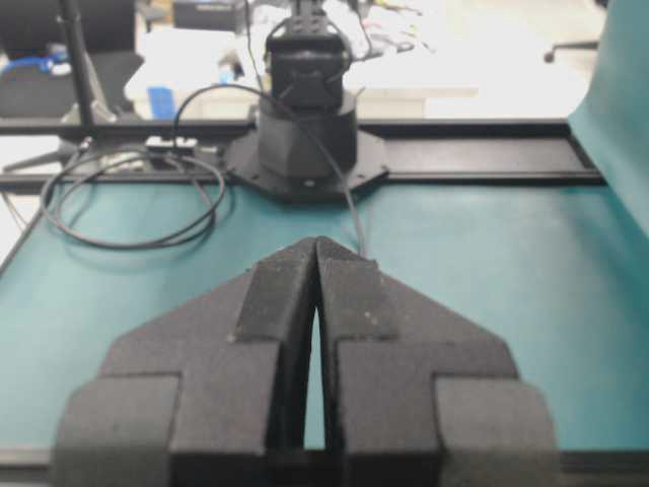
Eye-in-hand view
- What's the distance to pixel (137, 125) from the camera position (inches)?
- 39.3 inches
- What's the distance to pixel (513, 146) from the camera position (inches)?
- 39.2 inches
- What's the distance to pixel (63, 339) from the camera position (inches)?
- 23.2 inches
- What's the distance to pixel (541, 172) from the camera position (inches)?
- 35.5 inches
